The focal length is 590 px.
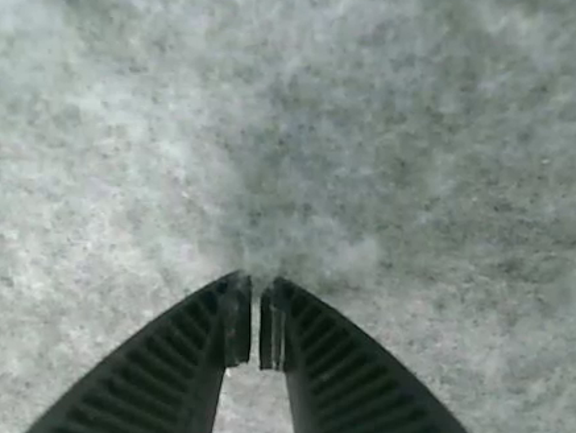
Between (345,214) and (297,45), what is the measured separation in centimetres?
3.4

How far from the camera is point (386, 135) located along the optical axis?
0.110 metres

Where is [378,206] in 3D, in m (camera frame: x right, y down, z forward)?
(0.018, -0.002, 0.116)

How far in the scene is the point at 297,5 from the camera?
0.101 meters

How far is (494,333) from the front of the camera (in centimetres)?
12.7

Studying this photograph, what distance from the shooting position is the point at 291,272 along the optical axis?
12.3cm

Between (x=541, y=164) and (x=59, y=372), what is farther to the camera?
(x=59, y=372)

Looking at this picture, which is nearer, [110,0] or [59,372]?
[110,0]

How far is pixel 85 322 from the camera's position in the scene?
130 millimetres

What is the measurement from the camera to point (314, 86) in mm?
106

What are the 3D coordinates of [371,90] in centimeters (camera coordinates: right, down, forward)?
(1.5, -2.3, 10.6)

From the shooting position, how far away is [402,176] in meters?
0.113

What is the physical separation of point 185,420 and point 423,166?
0.061 m

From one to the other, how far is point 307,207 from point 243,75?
2.8cm

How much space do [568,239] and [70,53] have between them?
101mm

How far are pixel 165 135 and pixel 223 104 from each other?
1.3 cm

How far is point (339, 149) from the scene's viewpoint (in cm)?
11.1

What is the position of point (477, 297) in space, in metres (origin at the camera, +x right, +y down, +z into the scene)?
(0.039, 0.017, 0.123)

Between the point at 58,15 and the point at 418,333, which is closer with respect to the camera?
the point at 58,15

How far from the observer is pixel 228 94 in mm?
108
